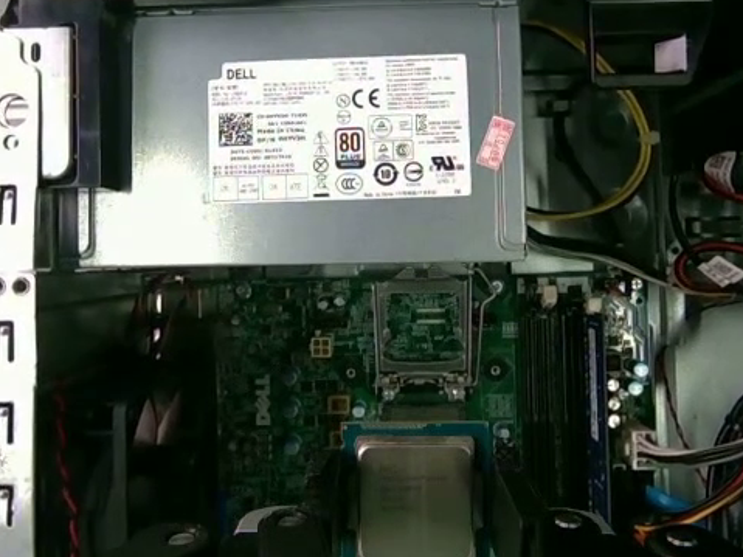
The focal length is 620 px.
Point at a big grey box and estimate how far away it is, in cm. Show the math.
Position in the image: (158, 224)
Opposite edges: (299, 0), (304, 262)
Span in the image = √((304 - 299)² + (262 - 0)²) = 262 px
True span ≈ 7.9 cm
Distance = focal length × true span / span in the image = 620 × 7.9 / 262 = 18.7 cm
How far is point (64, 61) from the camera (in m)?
0.173
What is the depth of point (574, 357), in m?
0.312
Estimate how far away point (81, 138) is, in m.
0.173
